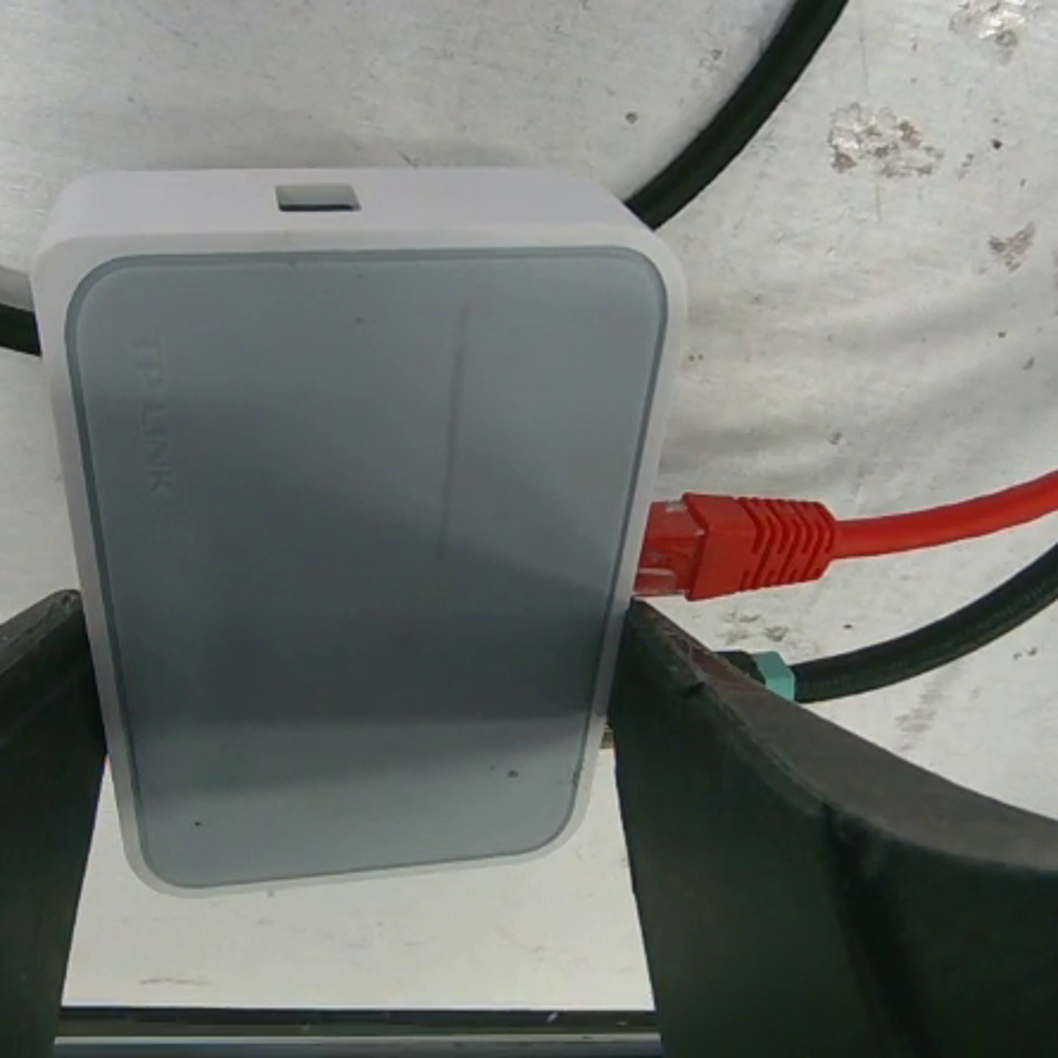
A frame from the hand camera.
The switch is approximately 6.9 cm in width.
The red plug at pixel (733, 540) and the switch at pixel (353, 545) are 5.7 cm apart.
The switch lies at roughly 12.3 cm from the camera.
